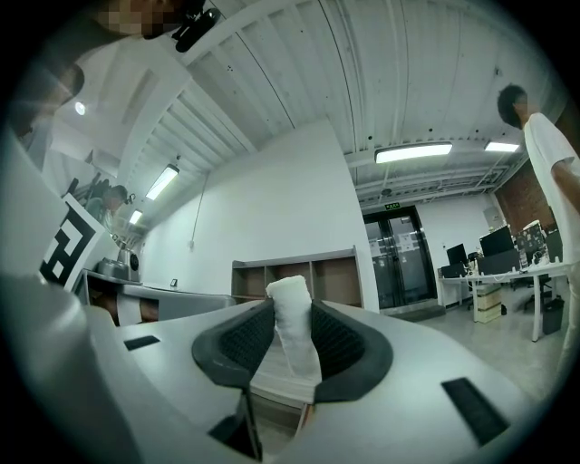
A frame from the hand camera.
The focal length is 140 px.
**Question:** How far does the camera sit from the open-shelf hutch at [337, 281]? Report lengths in centimetres. Round it. Answer in JSON.
**Answer:** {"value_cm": 79}

**Question:** Depth reading at the spot at [360, 277]? Report lengths in centimetres. Round it. Answer in JSON.
**Answer:** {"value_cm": 64}

**Question:** Depth estimate for the spot at [379, 198], please. Report lengths in centimetres. Round it. Answer in JSON.
**Answer:** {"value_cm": 289}

**Question:** In this image, which is closer: the spot at [393, 287] or the spot at [352, 304]? Answer in JSON.
**Answer:** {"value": "spot at [352, 304]"}

**Question:** Measure the straight-line distance from the spot at [360, 277] to the open-shelf hutch at [337, 281]. Report lengths in centimetres. Round it. Answer in JSON.
**Answer:** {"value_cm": 18}

